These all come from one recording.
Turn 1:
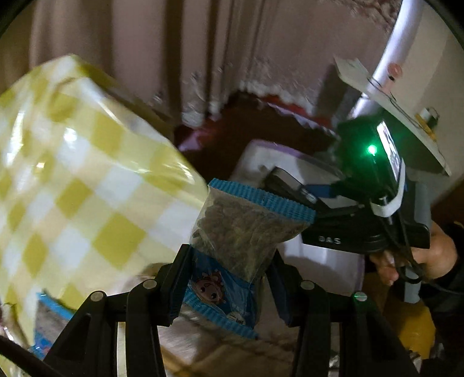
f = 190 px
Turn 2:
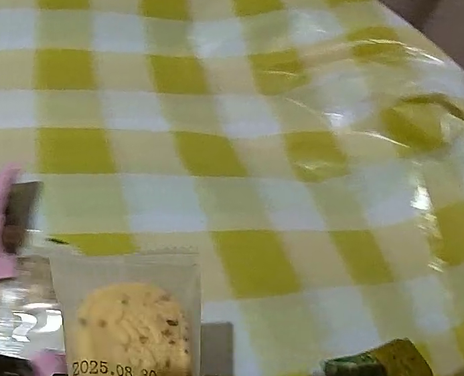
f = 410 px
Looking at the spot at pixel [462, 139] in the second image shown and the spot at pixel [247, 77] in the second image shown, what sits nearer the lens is the spot at pixel [462, 139] in the second image shown.
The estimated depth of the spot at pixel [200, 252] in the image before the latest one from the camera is 10.5 centimetres.
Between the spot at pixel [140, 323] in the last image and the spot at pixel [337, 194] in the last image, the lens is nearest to the spot at pixel [140, 323] in the last image.
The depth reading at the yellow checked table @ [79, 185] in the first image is 20.6 centimetres.
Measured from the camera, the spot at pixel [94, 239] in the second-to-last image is 17.3 centimetres away.
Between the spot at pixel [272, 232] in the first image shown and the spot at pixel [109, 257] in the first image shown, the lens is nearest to the spot at pixel [272, 232] in the first image shown.
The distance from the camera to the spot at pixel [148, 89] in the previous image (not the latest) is 60.1 centimetres.
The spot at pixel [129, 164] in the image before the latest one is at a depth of 22.8 centimetres.
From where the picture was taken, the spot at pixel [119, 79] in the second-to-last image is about 48.6 centimetres away.
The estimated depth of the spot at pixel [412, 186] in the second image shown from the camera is 37.7 centimetres.
